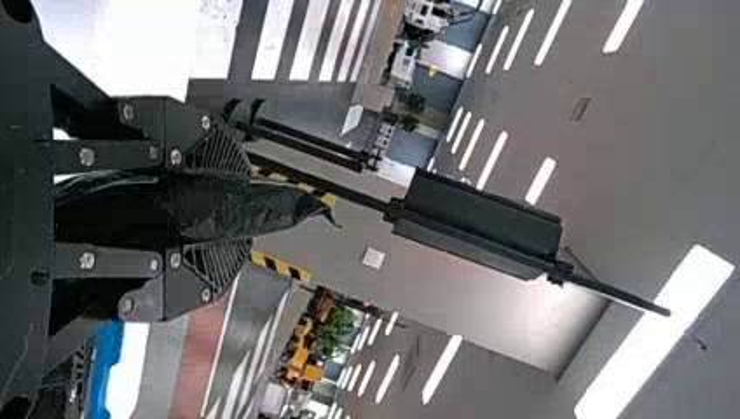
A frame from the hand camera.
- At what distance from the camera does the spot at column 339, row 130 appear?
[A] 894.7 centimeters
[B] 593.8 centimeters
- B
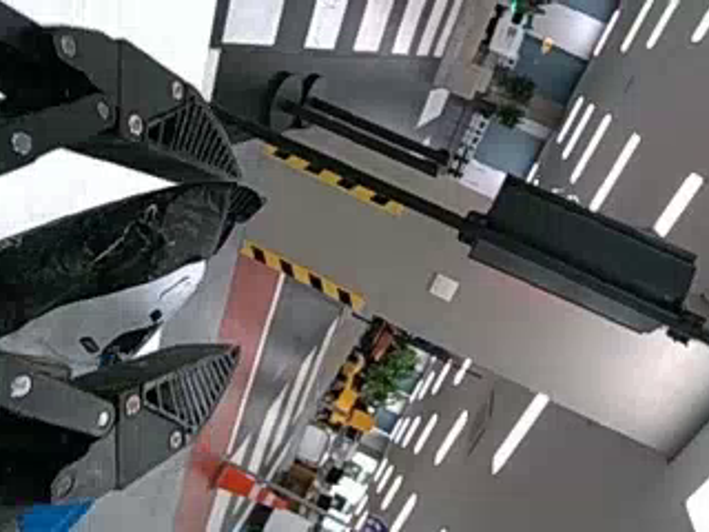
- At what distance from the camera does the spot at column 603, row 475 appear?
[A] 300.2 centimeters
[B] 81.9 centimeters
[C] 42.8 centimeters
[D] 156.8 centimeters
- A
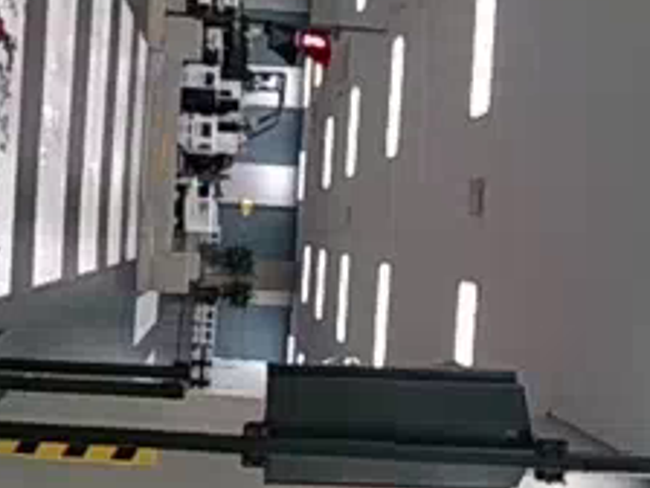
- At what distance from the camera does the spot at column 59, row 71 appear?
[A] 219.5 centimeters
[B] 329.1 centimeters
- B
